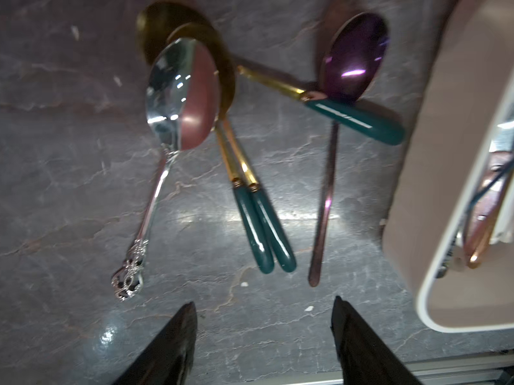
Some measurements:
If the purple spoon @ x=354, y=56 were nudged toward the picture's centre line, which way would it travel, right or left? left
If the silver spoon @ x=166, y=110 tows the purple spoon @ x=354, y=56 behind it, which way is the pair heading in the image, left or right? left
